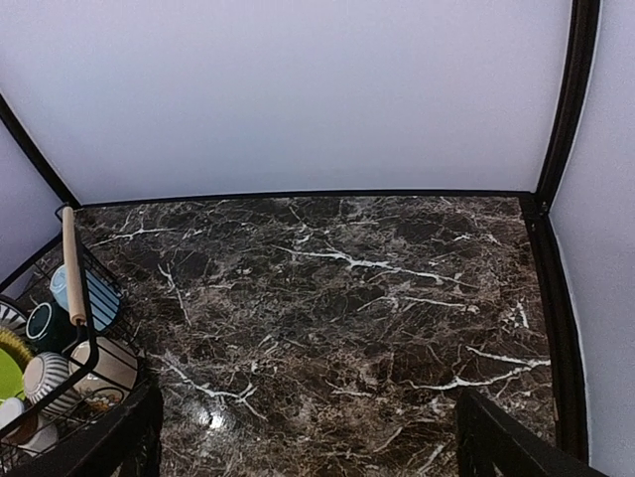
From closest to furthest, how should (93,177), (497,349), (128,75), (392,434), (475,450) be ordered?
(475,450) < (392,434) < (497,349) < (128,75) < (93,177)

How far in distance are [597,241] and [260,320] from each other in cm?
49.4

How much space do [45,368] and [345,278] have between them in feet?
1.57

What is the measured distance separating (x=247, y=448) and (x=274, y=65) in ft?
1.75

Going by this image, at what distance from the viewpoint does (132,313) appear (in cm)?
53.7

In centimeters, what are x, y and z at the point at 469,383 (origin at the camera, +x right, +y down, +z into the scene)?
(19.3, 17.2, 35.1)

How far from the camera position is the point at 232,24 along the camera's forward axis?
42.5 centimetres

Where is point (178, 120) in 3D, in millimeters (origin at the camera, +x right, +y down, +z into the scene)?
(-246, -223, 584)

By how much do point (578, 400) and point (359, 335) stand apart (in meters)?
0.32

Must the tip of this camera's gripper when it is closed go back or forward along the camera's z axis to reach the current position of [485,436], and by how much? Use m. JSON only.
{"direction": "back", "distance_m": 0.021}

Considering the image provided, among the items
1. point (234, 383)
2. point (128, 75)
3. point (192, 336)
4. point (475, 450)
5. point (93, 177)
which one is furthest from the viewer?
point (93, 177)

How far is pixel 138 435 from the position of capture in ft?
0.25

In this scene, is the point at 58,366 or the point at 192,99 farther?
the point at 192,99

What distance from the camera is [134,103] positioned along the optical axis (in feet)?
1.86

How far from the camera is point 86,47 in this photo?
1.545ft

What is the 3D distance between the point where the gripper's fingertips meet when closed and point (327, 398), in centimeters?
32.4

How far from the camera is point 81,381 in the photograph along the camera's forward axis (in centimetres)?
36.7

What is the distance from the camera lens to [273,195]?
0.65 metres

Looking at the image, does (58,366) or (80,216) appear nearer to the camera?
(58,366)

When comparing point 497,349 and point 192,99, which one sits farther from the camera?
point 192,99

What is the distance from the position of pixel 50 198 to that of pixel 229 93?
692 mm

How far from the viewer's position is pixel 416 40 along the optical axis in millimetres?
396

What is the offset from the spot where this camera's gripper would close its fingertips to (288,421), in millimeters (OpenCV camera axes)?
(-25, 170, 280)

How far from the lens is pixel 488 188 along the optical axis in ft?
1.83

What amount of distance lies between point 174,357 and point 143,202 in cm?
45.9

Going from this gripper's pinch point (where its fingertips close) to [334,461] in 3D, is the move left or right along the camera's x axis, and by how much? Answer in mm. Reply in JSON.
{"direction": "right", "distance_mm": 30}

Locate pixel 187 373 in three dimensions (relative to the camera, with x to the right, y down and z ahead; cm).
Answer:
(-17.5, 19.3, 44.4)
